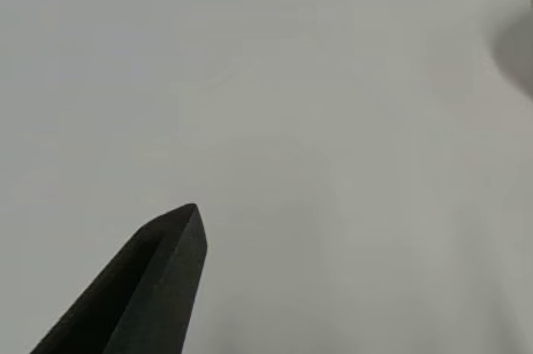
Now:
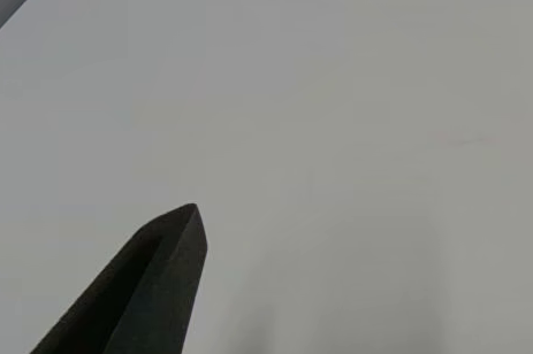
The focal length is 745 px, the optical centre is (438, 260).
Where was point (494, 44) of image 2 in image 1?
[352, 105]
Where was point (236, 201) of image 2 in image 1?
hidden
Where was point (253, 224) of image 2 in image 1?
out of view
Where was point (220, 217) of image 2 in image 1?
hidden
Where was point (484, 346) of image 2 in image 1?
out of view
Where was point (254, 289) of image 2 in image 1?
out of view
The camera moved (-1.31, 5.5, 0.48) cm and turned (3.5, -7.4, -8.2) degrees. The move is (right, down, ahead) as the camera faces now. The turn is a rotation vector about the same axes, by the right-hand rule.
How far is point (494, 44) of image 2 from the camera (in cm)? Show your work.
Match in image 1: (352, 105)
Lens distortion: small
With the camera's turn undone = (352, 105) rotated by (-3.5, 7.4, 8.2) degrees = (468, 149)
Parallax in y = 149 - 44 = 105 px
Pixels from centre = 149 - 260 = -111 px
Depth = (focal length * move down - pixels from centre * move ahead) / parallax = (745 * 5.5 - (-111) * 0.48) / 105 = (4097.5 - (-53.28)) / 105 = 4150.78 / 105 = 39.5 cm
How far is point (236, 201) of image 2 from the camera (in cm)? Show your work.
Match in image 1: hidden, so can't triangulate
Depth ≈ 30.3 cm
